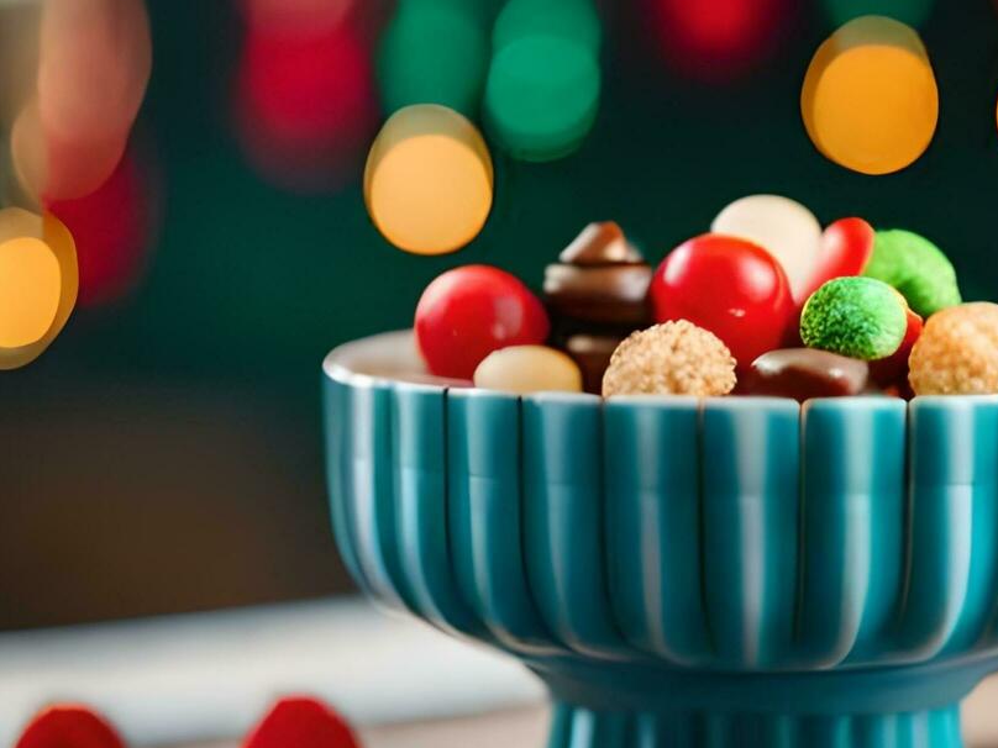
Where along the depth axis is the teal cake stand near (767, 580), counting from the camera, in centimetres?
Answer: about 44.0 centimetres
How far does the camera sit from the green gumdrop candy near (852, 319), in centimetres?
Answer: about 44.8 centimetres
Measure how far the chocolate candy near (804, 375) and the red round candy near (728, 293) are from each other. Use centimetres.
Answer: about 2.3 centimetres
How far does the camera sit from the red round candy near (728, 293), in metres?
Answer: about 0.457 metres
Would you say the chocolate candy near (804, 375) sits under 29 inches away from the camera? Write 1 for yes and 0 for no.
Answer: 1
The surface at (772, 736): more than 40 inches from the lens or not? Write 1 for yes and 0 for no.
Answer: 0
